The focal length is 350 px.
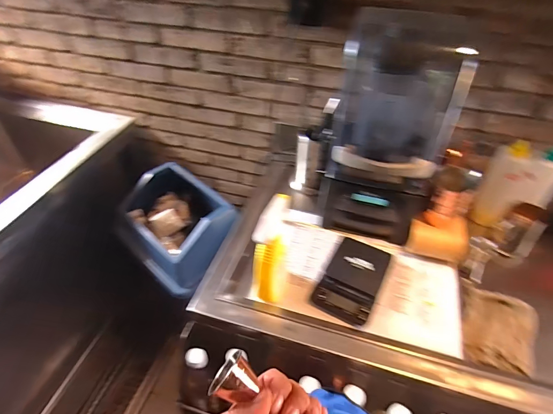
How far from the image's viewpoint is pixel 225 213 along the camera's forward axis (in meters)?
1.01

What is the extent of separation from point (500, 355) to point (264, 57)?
2.901ft

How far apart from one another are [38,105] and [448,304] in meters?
1.67

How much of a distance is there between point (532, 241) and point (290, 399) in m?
0.76

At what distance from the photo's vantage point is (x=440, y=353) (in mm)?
636

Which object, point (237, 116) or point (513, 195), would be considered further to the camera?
point (237, 116)

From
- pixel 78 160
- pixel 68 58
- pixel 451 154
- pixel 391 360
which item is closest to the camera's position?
pixel 391 360

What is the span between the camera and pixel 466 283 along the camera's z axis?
76.7 centimetres

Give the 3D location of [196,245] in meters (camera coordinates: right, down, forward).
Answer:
(-0.229, 0.110, 0.988)

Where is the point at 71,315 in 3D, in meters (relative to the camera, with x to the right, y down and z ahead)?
(-0.718, 0.382, 1.211)

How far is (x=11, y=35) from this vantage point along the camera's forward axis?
1145mm

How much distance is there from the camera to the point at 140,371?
1.40 metres

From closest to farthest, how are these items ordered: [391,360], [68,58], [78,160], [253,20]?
1. [391,360]
2. [253,20]
3. [78,160]
4. [68,58]

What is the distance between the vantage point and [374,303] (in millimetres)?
699

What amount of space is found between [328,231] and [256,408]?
23.51 inches

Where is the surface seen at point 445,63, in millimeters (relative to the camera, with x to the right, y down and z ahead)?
(291, -248, 597)

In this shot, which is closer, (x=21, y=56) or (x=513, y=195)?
(x=513, y=195)

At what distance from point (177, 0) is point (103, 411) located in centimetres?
142.4

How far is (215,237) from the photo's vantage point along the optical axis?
0.99 metres

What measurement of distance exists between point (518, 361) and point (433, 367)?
0.16 meters

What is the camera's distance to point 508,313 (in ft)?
2.30

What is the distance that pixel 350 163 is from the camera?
2.327ft

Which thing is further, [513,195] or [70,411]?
[70,411]
